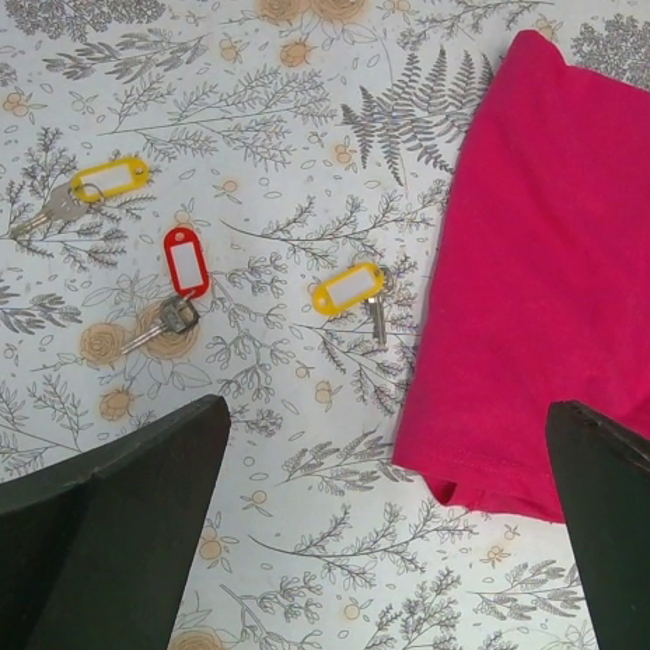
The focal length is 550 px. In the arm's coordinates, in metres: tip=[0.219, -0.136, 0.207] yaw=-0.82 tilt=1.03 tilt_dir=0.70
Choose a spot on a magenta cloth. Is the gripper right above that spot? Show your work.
Magenta cloth: pixel (601, 276)
Spot straight below the gripper: (360, 422)
Offset right in the image ≈ 0.153 m
Offset up in the image ≈ 0.094 m
Image right, in the arm's axes = (cos(yaw), sin(yaw)) = (cos(-0.82), sin(-0.82)) = (0.682, -0.731)
Image up, in the arm's axes = (-sin(yaw), cos(yaw)) = (0.731, 0.682)
Move = offset right * image right + offset up * image up = 0.153 * (0.682, -0.731) + 0.094 * (0.731, 0.682) = (0.173, -0.048) m
Goal = tip + move = (0.219, -0.136) + (0.173, -0.048) = (0.392, -0.184) m
Length of the move = sqrt(0.173^2 + (-0.048)^2) = 0.180 m
Lined up (within 0.02 m)? 0.180 >= 0.02, so no
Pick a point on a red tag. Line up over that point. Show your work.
Red tag: pixel (191, 279)
Spot straight below the gripper: (360, 422)
Offset right in the image ≈ -0.110 m
Offset up in the image ≈ 0.089 m
Image right, in the arm's axes = (cos(yaw), sin(yaw)) = (cos(-0.82), sin(-0.82)) = (0.682, -0.731)
Image up, in the arm's axes = (-sin(yaw), cos(yaw)) = (0.731, 0.682)
Move = offset right * image right + offset up * image up = -0.110 * (0.682, -0.731) + 0.089 * (0.731, 0.682) = (-0.010, 0.141) m
Goal = tip + move = (0.219, -0.136) + (-0.010, 0.141) = (0.209, 0.005) m
Length of the move = sqrt((-0.010)^2 + 0.141^2) = 0.141 m
Lined up already (within 0.02 m)? 0.141 >= 0.02, so no
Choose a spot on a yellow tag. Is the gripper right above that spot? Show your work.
Yellow tag: pixel (112, 178)
Spot straight below the gripper: (360, 422)
Offset right in the image ≈ -0.165 m
Offset up in the image ≈ 0.156 m
Image right, in the arm's axes = (cos(yaw), sin(yaw)) = (cos(-0.82), sin(-0.82)) = (0.682, -0.731)
Image up, in the arm's axes = (-sin(yaw), cos(yaw)) = (0.731, 0.682)
Move = offset right * image right + offset up * image up = -0.165 * (0.682, -0.731) + 0.156 * (0.731, 0.682) = (0.002, 0.227) m
Goal = tip + move = (0.219, -0.136) + (0.002, 0.227) = (0.221, 0.091) m
Length of the move = sqrt(0.002^2 + 0.227^2) = 0.227 m
Lined up (within 0.02 m)? 0.227 >= 0.02, so no
